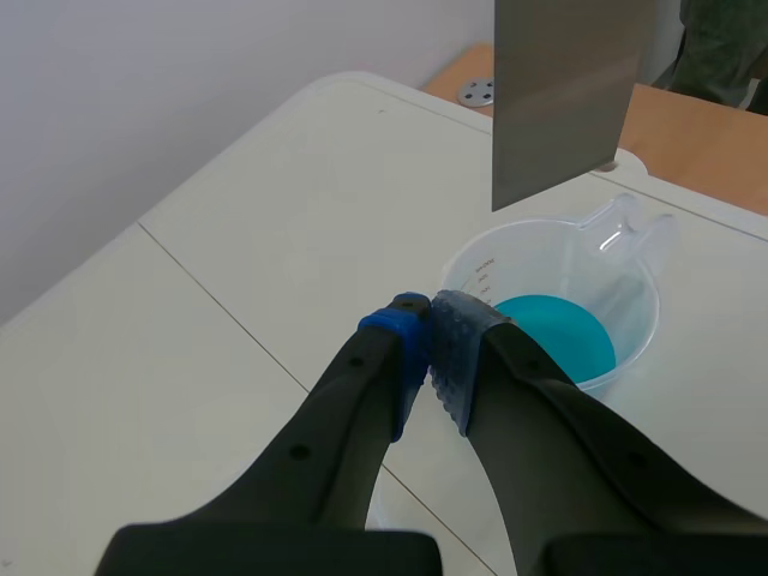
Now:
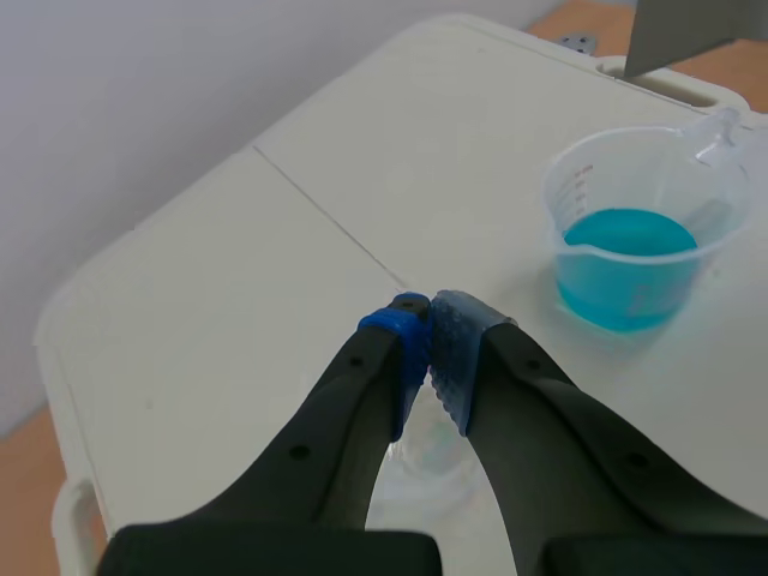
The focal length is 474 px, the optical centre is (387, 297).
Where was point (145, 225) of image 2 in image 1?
[10, 324]
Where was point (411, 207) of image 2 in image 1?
[311, 293]
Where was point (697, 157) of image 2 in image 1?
[601, 249]
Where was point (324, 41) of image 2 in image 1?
[221, 97]
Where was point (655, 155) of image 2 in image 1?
[557, 245]
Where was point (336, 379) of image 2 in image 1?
on the gripper
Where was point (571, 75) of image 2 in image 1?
[473, 137]
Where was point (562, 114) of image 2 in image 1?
[465, 181]
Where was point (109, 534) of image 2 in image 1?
out of view
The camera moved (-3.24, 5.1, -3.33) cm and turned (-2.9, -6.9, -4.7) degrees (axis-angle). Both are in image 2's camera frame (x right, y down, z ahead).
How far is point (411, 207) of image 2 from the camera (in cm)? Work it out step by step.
Match in image 1: (311, 293)
Lens distortion: small
With the camera's turn undone = (311, 293) rotated by (2.9, 6.9, 4.7) degrees = (370, 265)
Parallax in y = 265 - 207 = 58 px
Pixels from centre = 265 - 297 = -32 px
Depth = (focal length * move down - pixels from centre * move ahead) / parallax = (474 * 5.1 - (-32) * (-3.33)) / 58 = (2417.4 - 106.56) / 58 = 2310.84 / 58 = 39.8 cm
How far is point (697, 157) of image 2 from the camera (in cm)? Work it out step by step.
Match in image 1: (601, 249)
Lens distortion: small
With the camera's turn undone = (601, 249) rotated by (2.9, 6.9, 4.7) degrees = (680, 242)
Parallax in y = 242 - 157 = 85 px
Pixels from centre = 242 - 297 = -55 px
Depth = (focal length * move down - pixels from centre * move ahead) / parallax = (474 * 5.1 - (-55) * (-3.33)) / 85 = (2417.4 - 183.15) / 85 = 2234.25 / 85 = 26.3 cm
